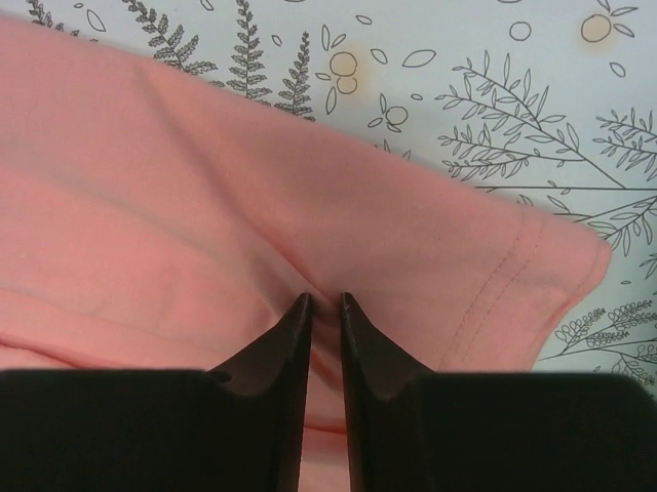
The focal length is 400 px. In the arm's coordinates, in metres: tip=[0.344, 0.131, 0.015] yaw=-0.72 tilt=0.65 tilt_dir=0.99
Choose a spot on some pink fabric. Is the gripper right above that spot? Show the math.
Pink fabric: pixel (171, 209)
Where the gripper would land: (325, 302)
Gap right in the picture ~ -0.054 m
Gap up in the picture ~ 0.035 m
Picture right, in the arm's axes = (cos(yaw), sin(yaw)) = (cos(-0.72), sin(-0.72)) = (0.752, -0.659)
Picture up, in the arm's axes = (-sin(yaw), cos(yaw)) = (0.659, 0.752)
Move = gap right * picture right + gap up * picture up = -0.054 * (0.752, -0.659) + 0.035 * (0.659, 0.752) = (-0.018, 0.062) m
New position = tip + move = (0.344, 0.131) + (-0.018, 0.062) = (0.326, 0.193) m
Distance to move = sqrt((-0.018)**2 + 0.062**2) = 0.065 m
Lined up (within 0.02 m)? 0.065 >= 0.02, so no
